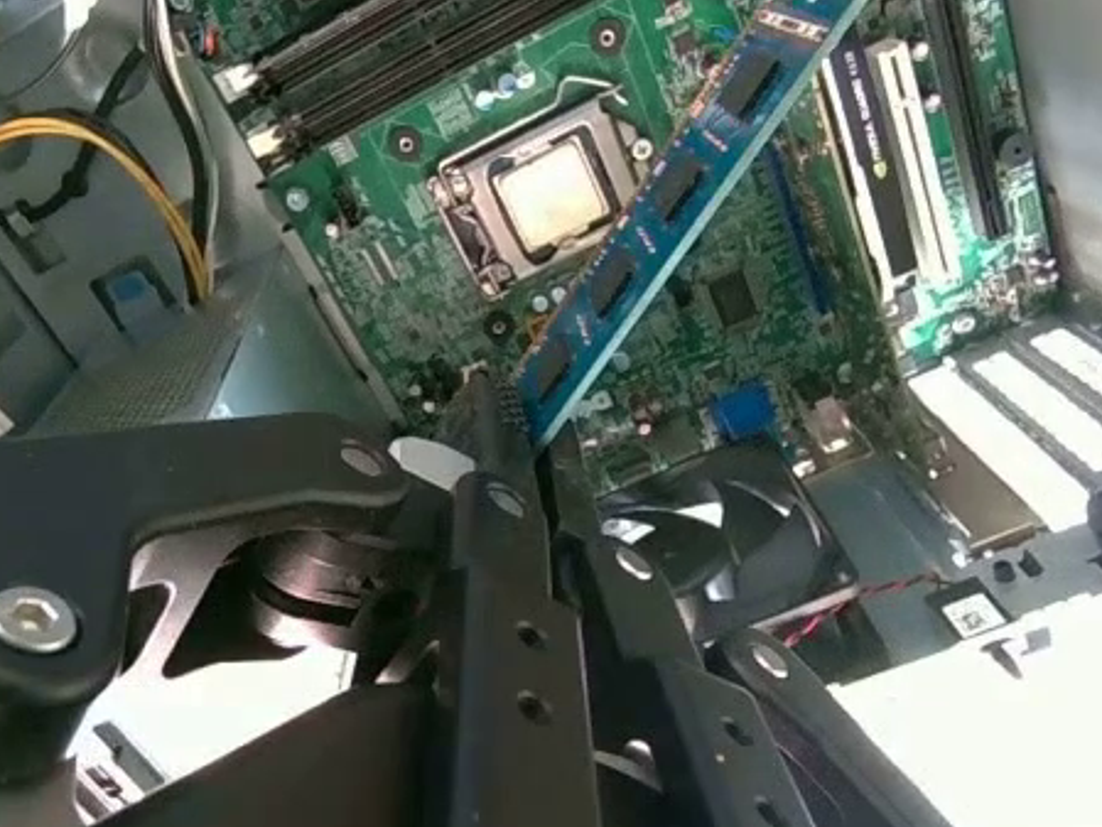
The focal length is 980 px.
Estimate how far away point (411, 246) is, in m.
0.354
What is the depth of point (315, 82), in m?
0.318
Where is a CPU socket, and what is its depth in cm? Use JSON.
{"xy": [528, 197], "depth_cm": 33.9}
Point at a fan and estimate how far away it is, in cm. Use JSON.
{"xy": [742, 546], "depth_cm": 30.1}
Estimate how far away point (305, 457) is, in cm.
11.3
